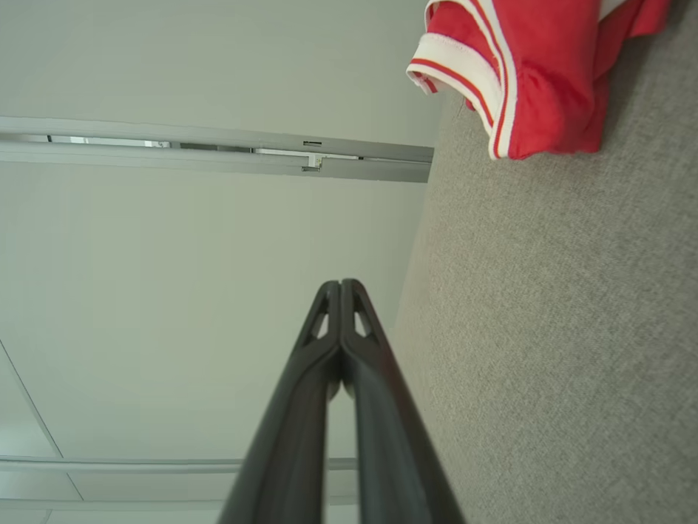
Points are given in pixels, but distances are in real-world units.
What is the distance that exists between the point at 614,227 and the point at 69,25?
686 millimetres

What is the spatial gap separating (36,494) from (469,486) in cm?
131.3

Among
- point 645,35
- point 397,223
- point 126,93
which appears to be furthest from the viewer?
point 397,223

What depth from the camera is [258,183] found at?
0.645 m

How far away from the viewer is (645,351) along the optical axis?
13.0 centimetres

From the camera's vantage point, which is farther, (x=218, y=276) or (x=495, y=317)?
(x=218, y=276)

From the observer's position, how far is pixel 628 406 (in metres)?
0.135

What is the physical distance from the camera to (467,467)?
0.239m

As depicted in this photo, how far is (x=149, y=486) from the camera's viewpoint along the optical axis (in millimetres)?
986

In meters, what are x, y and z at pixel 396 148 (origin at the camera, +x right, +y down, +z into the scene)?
(0.084, -0.200, 0.644)

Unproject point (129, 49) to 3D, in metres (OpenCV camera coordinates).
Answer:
(-0.324, -0.315, 0.509)

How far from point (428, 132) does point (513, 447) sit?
0.555 m

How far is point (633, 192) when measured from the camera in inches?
5.36

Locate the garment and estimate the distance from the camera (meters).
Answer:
[537, 70], 0.144 meters

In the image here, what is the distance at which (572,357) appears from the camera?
160mm

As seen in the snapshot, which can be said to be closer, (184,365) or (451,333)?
(451,333)

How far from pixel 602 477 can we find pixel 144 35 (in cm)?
67.8

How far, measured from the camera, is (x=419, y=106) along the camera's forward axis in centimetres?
61.7
